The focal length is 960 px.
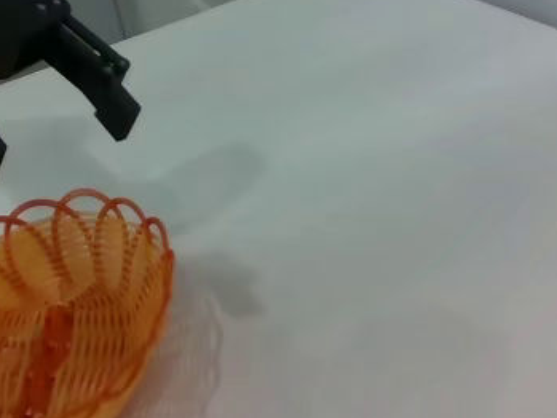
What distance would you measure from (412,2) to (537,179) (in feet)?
0.97

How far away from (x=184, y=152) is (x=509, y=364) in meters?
0.29

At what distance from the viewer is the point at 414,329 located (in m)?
0.48

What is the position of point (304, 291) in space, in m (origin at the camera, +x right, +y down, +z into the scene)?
(0.013, 0.044, 0.519)

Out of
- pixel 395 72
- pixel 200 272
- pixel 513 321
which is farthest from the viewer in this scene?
pixel 395 72

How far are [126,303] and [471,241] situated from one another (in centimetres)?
18.9

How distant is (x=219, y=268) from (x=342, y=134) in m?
0.16

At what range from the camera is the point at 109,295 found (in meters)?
0.51

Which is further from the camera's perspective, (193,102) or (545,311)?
(193,102)

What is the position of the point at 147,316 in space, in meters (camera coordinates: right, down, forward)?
(-0.065, 0.053, 0.477)

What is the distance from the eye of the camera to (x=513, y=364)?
17.96 inches

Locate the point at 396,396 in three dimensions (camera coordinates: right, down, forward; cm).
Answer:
(5.3, 8.4, 44.8)

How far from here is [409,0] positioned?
2.718ft

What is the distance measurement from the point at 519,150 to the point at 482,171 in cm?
3.1

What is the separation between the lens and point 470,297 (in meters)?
0.50

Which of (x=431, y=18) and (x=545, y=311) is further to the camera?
(x=431, y=18)

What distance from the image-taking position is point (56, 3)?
1.486 ft

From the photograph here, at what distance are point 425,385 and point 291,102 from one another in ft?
0.98

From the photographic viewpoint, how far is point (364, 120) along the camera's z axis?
665mm

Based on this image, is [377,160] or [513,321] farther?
[377,160]

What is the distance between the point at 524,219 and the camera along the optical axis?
0.55 m

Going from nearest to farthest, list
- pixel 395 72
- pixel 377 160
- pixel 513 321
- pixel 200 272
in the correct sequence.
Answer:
1. pixel 513 321
2. pixel 200 272
3. pixel 377 160
4. pixel 395 72

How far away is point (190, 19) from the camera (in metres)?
0.86
